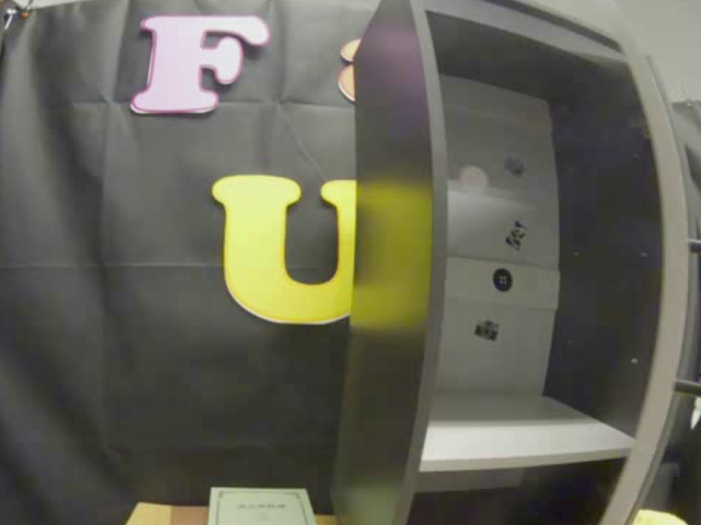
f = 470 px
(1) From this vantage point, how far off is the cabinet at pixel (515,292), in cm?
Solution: 80.0 centimetres.
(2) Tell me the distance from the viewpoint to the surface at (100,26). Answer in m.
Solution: 0.840 metres.
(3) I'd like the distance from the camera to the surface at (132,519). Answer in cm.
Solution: 70.2 centimetres.
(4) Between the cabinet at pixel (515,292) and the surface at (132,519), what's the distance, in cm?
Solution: 88.6 centimetres.
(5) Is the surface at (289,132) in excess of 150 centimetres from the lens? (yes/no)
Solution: No.
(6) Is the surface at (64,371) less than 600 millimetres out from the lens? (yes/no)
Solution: No.
